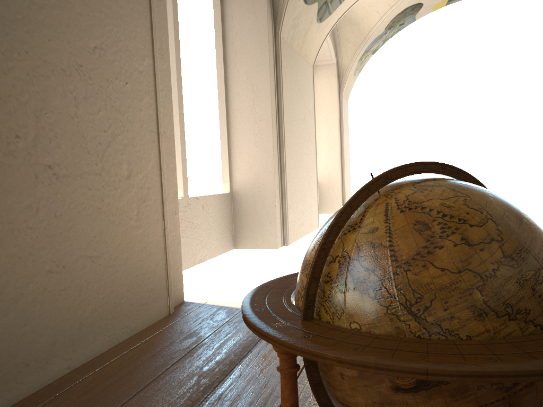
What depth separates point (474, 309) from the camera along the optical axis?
119 centimetres

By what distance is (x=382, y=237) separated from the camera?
1.34 metres

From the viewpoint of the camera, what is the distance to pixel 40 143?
335cm

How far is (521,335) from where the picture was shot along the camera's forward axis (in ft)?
3.93

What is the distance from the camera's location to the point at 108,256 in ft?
13.3

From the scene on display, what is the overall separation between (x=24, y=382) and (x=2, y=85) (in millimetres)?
1979

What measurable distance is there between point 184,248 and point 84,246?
12.1 feet

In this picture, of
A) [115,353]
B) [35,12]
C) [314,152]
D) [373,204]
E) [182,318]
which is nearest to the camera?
[373,204]

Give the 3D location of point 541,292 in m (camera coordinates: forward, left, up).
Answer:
(1.24, -0.71, -0.21)

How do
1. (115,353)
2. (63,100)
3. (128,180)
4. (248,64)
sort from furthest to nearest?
(248,64) → (128,180) → (115,353) → (63,100)

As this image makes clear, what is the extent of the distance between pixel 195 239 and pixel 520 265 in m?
6.86

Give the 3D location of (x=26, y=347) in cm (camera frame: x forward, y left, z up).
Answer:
(319, 167, -92)

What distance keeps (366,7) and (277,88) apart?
7344 mm

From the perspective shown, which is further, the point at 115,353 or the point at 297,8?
the point at 297,8

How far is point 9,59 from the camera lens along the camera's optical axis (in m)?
3.11

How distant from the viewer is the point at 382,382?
1.28m

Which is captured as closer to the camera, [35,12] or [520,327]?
[520,327]

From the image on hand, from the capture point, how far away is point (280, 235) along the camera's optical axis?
30.7 feet

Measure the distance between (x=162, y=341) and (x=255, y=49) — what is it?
21.1ft

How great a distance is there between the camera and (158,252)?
483cm

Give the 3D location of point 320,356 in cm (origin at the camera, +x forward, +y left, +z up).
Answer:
(116, -12, -36)

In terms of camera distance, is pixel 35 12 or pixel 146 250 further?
pixel 146 250

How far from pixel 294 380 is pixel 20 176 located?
2624 millimetres
